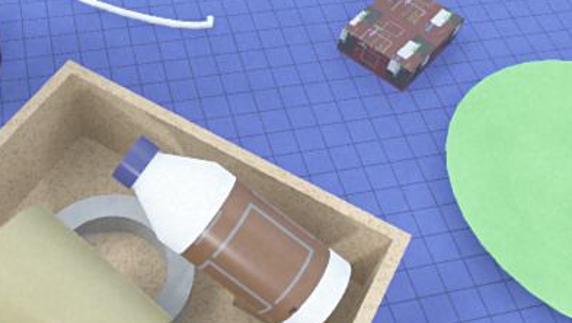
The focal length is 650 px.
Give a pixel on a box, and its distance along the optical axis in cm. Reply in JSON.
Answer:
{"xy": [399, 34], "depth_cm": 58.0}

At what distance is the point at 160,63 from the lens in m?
0.556

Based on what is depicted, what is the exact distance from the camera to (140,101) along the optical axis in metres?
0.435

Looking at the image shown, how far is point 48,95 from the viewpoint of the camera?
0.426m

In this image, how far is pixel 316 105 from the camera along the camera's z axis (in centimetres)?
55.6

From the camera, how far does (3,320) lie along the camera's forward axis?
12.20 inches

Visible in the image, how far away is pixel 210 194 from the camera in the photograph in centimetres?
34.9

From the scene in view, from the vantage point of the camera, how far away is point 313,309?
360 mm

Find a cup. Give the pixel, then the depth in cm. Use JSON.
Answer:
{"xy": [61, 303], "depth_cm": 31.0}

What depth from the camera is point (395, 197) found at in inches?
20.32
